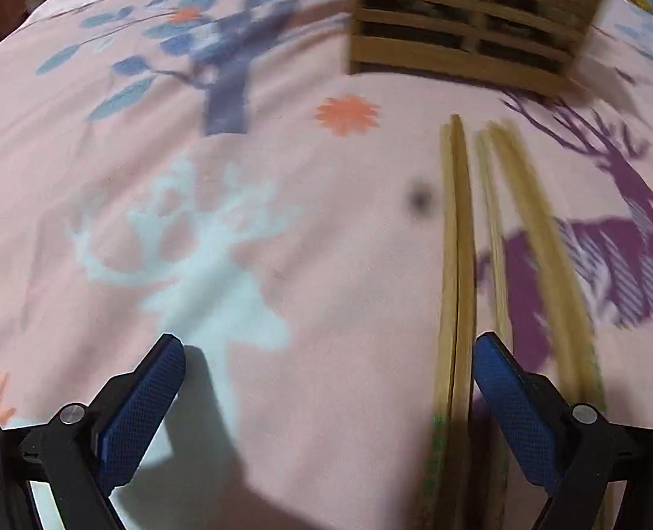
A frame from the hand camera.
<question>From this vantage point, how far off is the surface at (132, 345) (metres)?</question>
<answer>0.114</answer>
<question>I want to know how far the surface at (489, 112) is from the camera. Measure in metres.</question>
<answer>0.177</answer>
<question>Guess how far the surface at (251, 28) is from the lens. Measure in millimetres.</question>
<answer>195</answer>
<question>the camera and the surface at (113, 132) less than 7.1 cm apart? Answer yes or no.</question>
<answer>no</answer>
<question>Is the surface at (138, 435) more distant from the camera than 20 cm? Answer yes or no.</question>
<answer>no</answer>
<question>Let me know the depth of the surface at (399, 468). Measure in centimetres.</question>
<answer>10.2</answer>
